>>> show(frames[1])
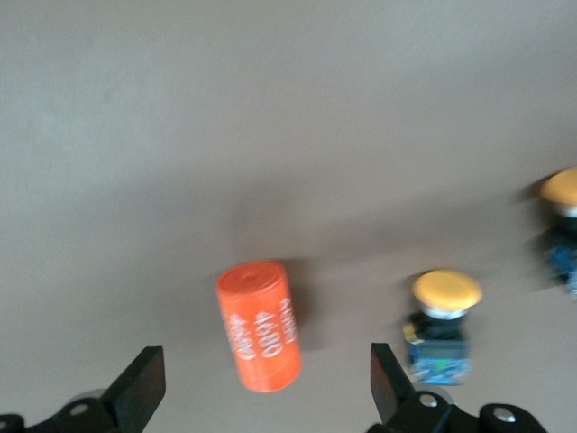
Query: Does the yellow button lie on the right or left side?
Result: right
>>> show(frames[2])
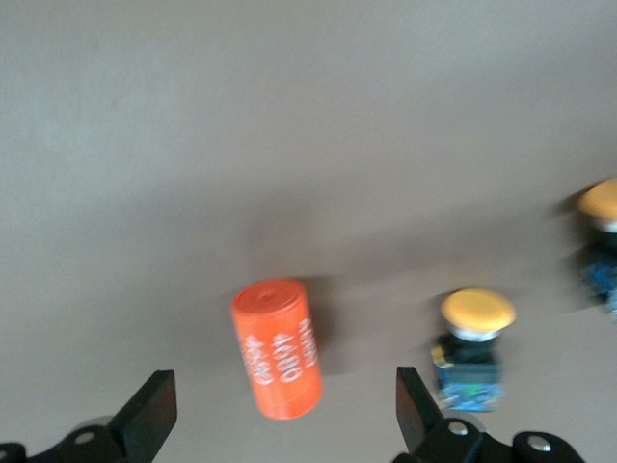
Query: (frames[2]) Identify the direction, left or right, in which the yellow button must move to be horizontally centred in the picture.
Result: left
